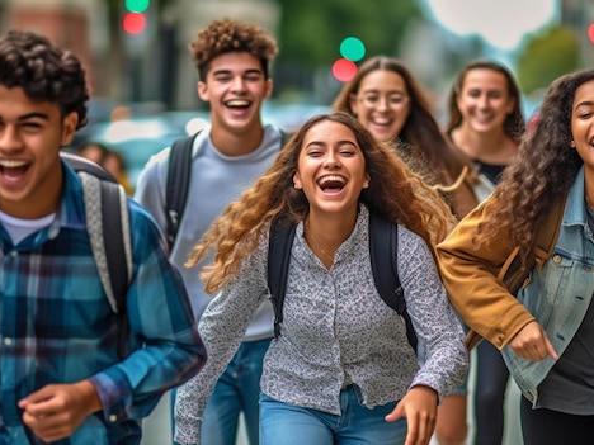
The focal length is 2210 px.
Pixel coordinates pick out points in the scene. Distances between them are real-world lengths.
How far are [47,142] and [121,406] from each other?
68cm

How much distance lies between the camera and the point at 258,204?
24.7 feet

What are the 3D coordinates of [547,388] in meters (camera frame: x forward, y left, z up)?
(7.14, -0.81, -0.54)

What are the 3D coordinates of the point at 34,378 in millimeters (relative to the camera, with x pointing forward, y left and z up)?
(5512, 653, -389)

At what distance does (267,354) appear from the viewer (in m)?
7.47

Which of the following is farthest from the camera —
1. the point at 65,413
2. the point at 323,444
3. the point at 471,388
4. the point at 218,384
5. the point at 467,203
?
the point at 471,388

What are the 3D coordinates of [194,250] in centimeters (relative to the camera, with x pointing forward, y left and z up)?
(799, 37, -10)

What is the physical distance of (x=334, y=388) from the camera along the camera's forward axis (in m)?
7.06

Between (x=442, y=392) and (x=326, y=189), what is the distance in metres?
0.96

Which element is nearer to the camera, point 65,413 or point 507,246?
point 65,413

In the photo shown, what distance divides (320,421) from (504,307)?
0.72 metres

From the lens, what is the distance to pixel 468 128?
1177 centimetres

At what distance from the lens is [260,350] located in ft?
28.6

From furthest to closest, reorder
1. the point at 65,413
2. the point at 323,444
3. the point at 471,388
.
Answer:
the point at 471,388
the point at 323,444
the point at 65,413

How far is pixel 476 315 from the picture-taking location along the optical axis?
6.97 m

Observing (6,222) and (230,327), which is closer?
(6,222)

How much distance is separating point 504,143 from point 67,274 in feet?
21.5

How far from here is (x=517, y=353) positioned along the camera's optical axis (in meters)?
6.85

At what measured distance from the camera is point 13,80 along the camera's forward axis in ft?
17.6

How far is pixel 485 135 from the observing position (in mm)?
11629

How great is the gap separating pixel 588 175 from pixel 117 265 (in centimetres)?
217

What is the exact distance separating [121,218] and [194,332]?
1.36 ft

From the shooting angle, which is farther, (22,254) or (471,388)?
(471,388)
